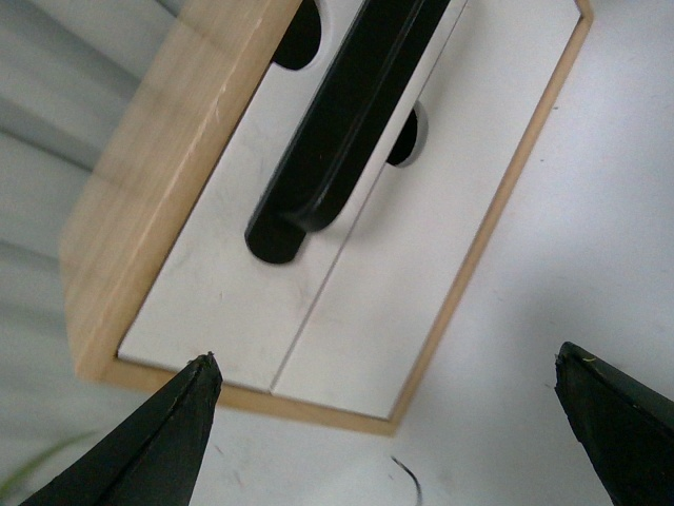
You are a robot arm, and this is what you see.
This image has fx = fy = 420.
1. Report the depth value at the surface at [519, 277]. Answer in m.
0.270 metres
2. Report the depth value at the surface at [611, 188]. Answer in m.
0.252 metres
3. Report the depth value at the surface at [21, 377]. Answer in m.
0.426 metres
